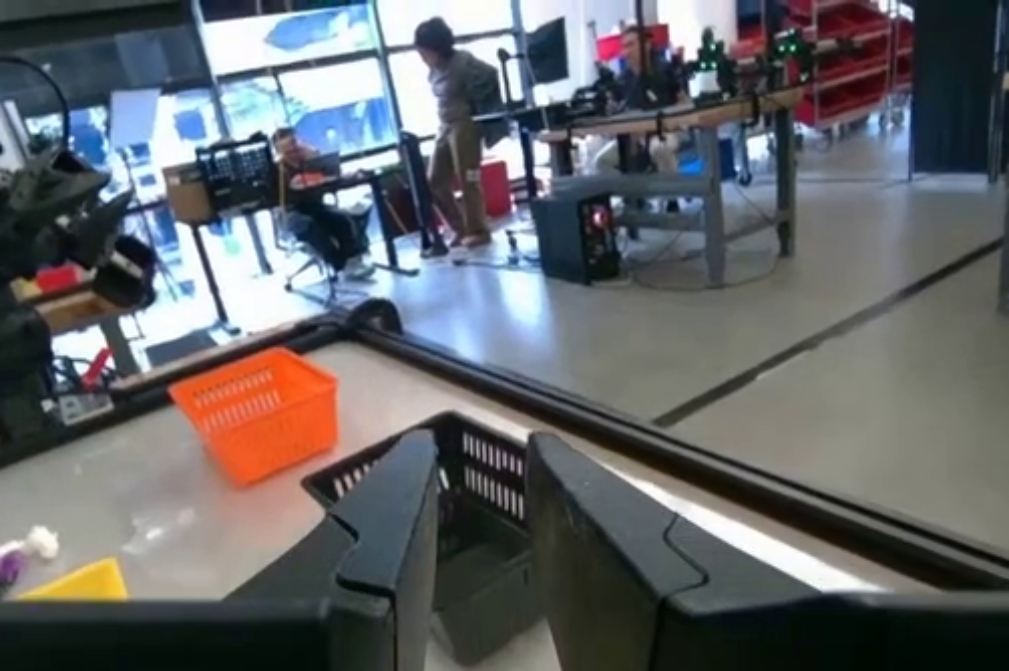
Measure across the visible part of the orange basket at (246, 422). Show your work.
Physical size ≈ 11.2 cm
Opposite edges: (203, 438), (335, 379)
Size in the image = √((335 − 203)² + (438 − 379)²) = 145 px
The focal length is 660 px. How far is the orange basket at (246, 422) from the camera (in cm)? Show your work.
Distance from the camera = focal length × physical size ÷ size in the image = 660 × 11.2 ÷ 145 = 51.0 cm
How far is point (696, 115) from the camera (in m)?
2.214
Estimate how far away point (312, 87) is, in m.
3.636
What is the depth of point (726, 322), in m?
2.512
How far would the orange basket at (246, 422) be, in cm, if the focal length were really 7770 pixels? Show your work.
Distance from the camera = focal length × physical size ÷ size in the image = 7770 × 11.2 ÷ 145 = 600.2 cm
